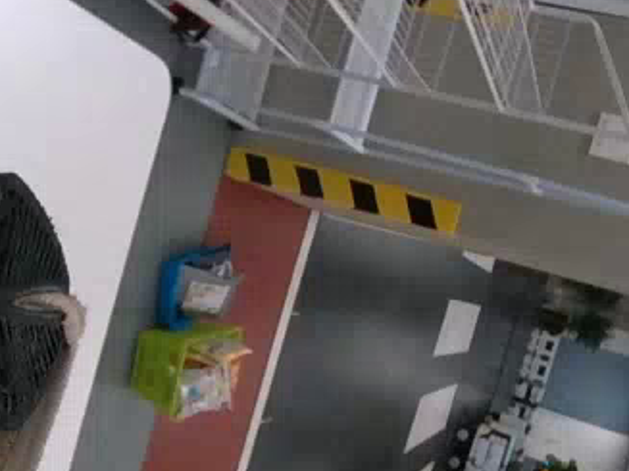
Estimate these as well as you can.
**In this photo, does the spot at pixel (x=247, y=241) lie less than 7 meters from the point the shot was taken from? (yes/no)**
Yes.

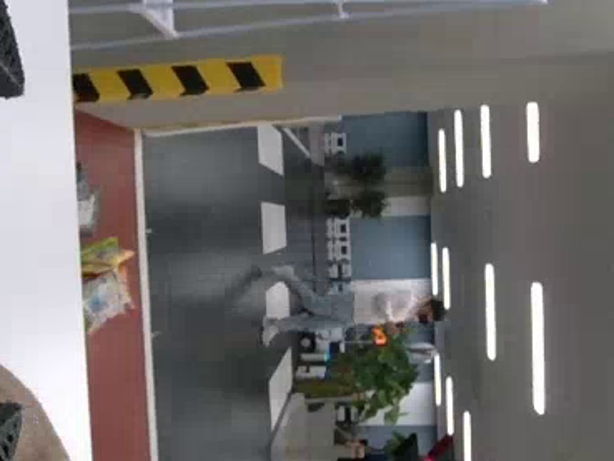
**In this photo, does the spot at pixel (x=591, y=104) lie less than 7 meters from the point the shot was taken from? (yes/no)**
Yes.

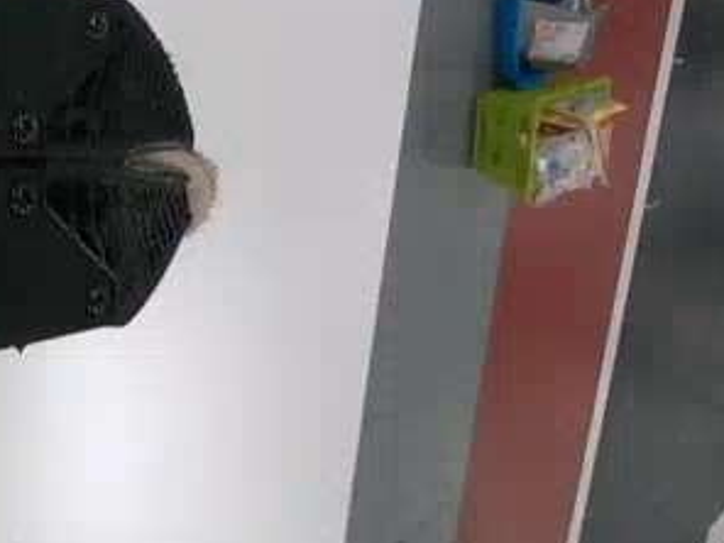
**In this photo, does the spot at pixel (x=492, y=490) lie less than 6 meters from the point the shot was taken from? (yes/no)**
Yes.

